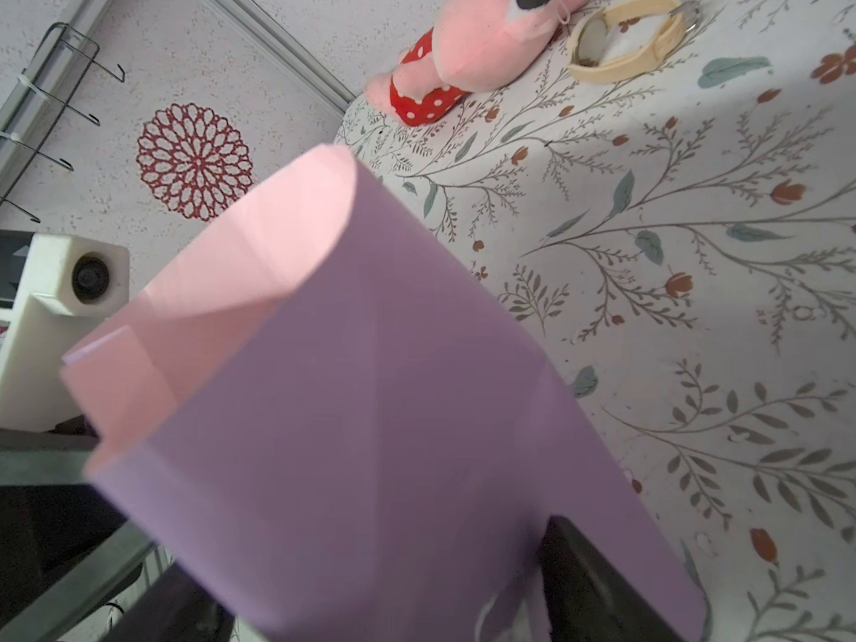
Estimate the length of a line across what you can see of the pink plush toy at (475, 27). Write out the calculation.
Real size ≈ 8.0 cm
Edges: (446, 1), (523, 71)
Size in pixels = √((523 - 446)² + (71 - 1)²) = 104 px
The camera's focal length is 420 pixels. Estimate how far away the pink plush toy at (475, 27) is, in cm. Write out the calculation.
Distance from the camera = focal length · real size / size in pixels = 420 · 8.0 / 104 = 32.3 cm
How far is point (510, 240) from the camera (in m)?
0.29
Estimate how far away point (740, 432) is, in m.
0.16
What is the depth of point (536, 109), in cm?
33.3
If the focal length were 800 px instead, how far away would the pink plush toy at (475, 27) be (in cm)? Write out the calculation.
Distance from the camera = focal length · real size / size in pixels = 800 · 8.0 / 104 = 61.5 cm
